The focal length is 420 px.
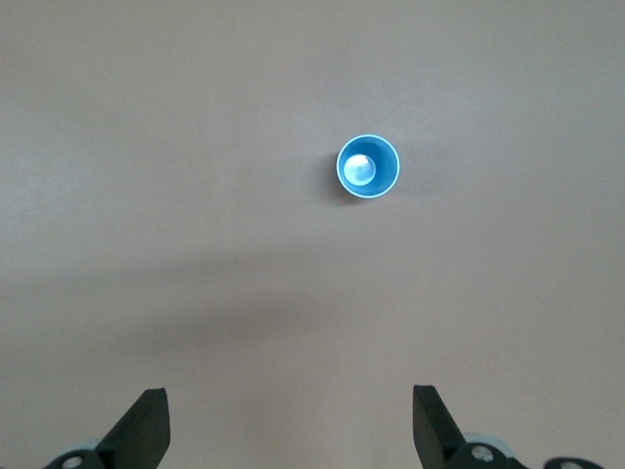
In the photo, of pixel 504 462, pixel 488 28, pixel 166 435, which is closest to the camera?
pixel 504 462

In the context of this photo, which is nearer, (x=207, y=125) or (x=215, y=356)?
(x=207, y=125)

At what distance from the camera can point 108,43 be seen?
607 mm

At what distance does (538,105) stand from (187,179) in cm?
53.1

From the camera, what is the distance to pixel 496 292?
63.7 cm

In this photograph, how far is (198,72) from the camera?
60.9cm

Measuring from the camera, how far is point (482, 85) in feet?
1.971

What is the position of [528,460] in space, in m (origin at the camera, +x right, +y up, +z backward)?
(0.358, -0.376, -0.668)

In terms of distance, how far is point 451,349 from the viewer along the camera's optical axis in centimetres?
64.9

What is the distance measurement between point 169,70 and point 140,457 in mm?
594

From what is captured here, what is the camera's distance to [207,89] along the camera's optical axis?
611 millimetres

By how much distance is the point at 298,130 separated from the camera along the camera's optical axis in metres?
0.616

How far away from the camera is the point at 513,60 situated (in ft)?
1.952

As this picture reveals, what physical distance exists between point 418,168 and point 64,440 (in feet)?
2.388

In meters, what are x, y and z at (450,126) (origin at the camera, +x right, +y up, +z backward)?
(0.203, 0.158, -0.609)

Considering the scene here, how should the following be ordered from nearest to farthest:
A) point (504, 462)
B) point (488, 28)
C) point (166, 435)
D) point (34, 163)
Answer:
1. point (504, 462)
2. point (166, 435)
3. point (488, 28)
4. point (34, 163)

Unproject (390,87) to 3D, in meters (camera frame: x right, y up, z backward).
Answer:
(0.113, 0.214, -0.605)

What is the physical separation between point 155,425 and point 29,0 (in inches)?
27.82

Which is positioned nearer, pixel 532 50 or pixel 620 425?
pixel 532 50

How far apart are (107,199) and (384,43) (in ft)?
1.555

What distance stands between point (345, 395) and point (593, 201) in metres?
0.487

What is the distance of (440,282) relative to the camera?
0.637m
